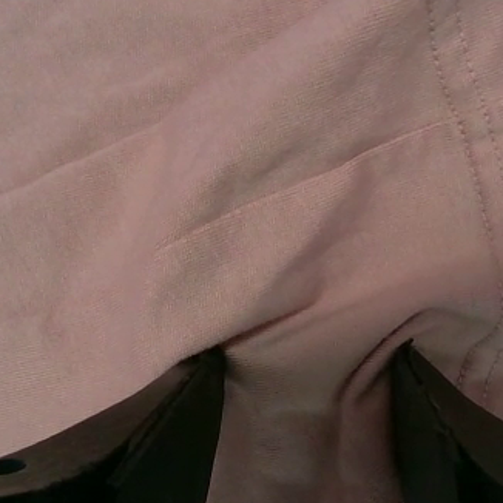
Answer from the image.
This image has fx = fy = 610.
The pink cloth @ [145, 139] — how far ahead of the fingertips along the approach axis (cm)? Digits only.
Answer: 4.0
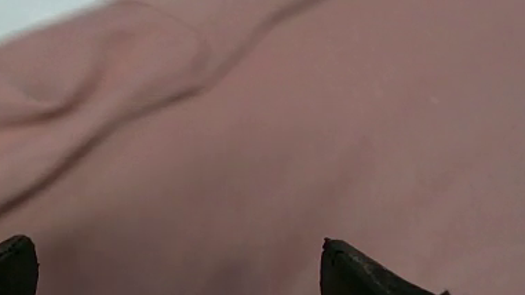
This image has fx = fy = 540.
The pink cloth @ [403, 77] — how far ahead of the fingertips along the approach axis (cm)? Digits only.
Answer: 10.1
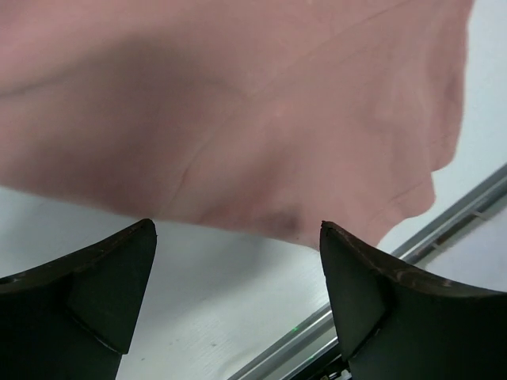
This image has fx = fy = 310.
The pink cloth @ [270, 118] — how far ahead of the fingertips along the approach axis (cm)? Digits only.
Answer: 4.9
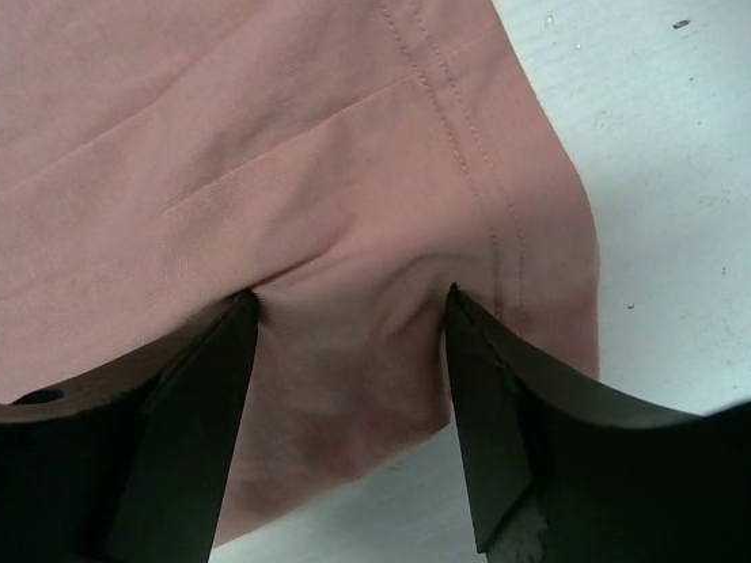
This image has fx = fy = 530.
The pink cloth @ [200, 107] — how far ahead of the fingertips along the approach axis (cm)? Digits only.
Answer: 3.8
